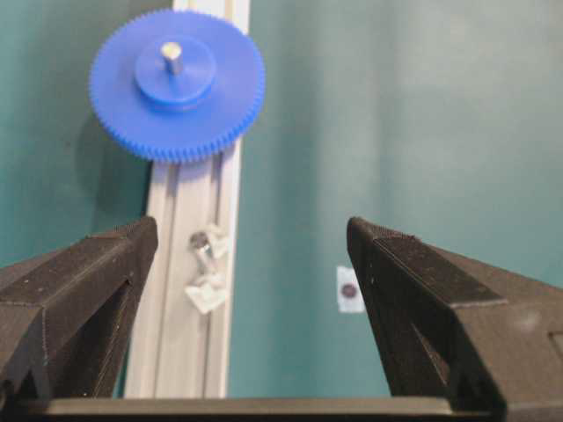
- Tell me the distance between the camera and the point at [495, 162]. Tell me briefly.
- Roughly 42.0cm from the viewpoint.
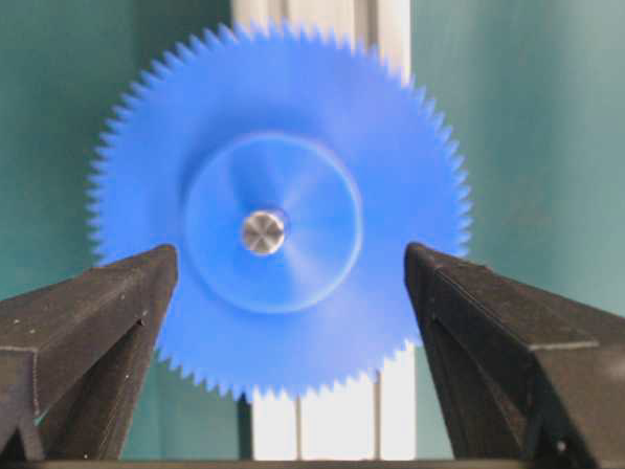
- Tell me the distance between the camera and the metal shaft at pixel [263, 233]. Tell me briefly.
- Roughly 17.4cm from the viewpoint.
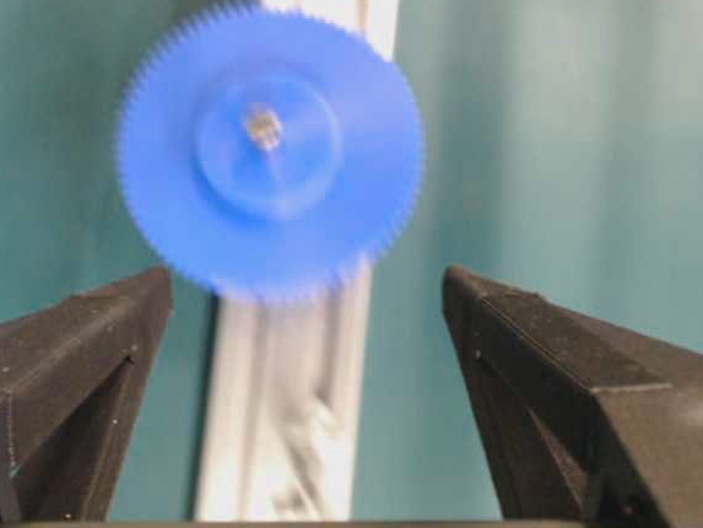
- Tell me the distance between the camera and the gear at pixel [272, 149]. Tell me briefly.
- Roughly 28.0cm from the viewpoint.
